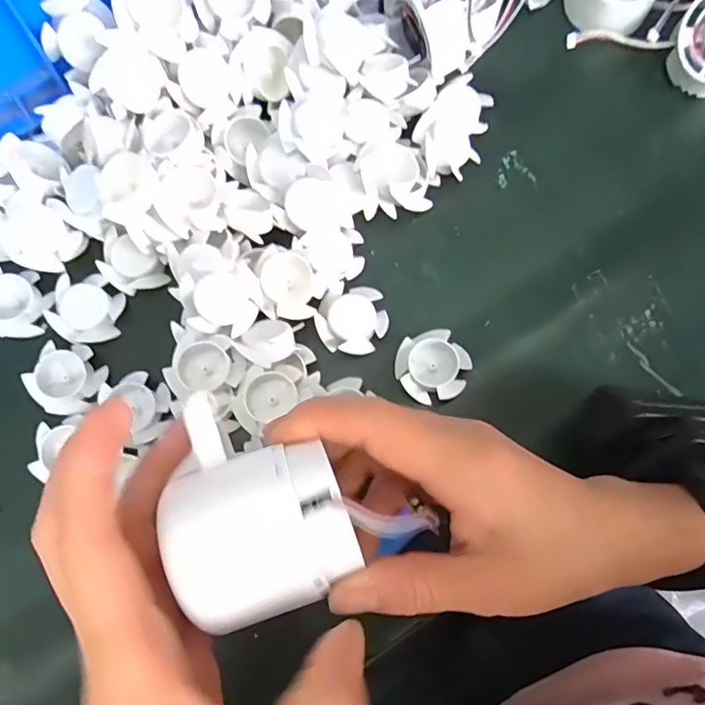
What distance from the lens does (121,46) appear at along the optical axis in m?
0.29

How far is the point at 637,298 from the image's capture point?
0.997ft

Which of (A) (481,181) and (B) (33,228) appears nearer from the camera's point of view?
(B) (33,228)

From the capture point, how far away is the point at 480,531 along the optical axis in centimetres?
17.2

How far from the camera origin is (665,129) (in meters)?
0.35

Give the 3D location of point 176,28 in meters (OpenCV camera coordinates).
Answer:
(-0.094, -0.170, 0.300)

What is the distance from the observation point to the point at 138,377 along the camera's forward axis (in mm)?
286

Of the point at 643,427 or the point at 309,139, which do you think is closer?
the point at 643,427

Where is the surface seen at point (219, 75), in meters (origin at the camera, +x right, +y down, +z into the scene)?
(-0.075, -0.153, 0.313)

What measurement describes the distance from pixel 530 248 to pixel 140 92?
0.24 meters

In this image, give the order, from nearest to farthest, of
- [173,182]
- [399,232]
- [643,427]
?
[643,427]
[173,182]
[399,232]

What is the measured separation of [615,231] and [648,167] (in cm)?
5.5

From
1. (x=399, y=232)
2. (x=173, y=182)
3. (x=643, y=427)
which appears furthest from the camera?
(x=399, y=232)

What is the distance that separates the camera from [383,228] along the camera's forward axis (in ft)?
1.05

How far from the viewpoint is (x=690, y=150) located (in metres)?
0.34

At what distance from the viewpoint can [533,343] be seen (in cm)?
29.6

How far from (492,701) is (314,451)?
33.7 centimetres

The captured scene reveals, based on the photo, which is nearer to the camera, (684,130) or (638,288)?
(638,288)

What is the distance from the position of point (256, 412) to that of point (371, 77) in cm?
20.4

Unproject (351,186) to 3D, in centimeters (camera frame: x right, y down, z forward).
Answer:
(0.0, -9.3, 31.0)

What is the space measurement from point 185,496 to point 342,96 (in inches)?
9.92

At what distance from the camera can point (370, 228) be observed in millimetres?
320

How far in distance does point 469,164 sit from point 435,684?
38.4 centimetres
